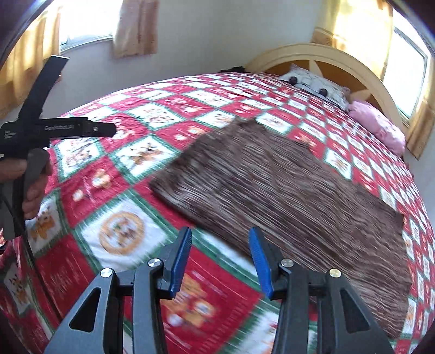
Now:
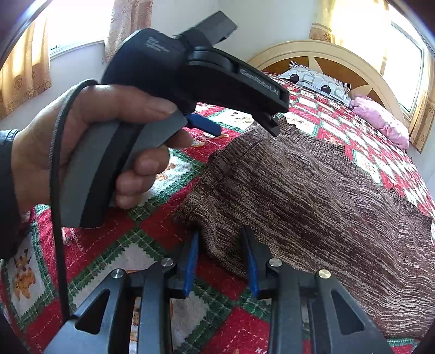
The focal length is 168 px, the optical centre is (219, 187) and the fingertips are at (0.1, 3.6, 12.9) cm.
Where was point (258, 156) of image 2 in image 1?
[217, 147]
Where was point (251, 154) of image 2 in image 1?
[212, 146]
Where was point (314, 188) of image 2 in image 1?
[259, 170]
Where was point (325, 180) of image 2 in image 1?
[274, 167]
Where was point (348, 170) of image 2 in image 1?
[305, 161]
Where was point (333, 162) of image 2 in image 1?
[290, 155]
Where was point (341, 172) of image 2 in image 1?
[295, 162]
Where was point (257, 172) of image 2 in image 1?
[213, 157]
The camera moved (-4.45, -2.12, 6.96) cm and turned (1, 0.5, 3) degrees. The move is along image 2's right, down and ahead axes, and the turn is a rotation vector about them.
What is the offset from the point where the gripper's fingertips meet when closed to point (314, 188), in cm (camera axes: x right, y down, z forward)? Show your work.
In image 1: (259, 170)
Lens distortion: too large to triangulate
Depth by eye ≈ 14.3 cm
Right of the camera ≈ 9.1 cm
Down from the camera ≈ 0.0 cm
Offset = (right, down, depth) - fingertips = (9.1, 0.0, 14.3) - (0.1, 3.6, 12.9) = (9.0, -3.6, 1.4) cm
Between the fingers? no
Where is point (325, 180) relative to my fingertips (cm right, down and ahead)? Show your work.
In image 1: (274, 167)
Lens distortion: too large to triangulate
Depth by eye ≈ 16.0 cm
Right of the camera ≈ 11.7 cm
Down from the camera ≈ -0.8 cm
Offset = (right, down, depth) - fingertips = (11.7, -0.8, 16.0) - (0.1, 3.6, 12.9) = (11.6, -4.4, 3.1) cm
Between the fingers? no
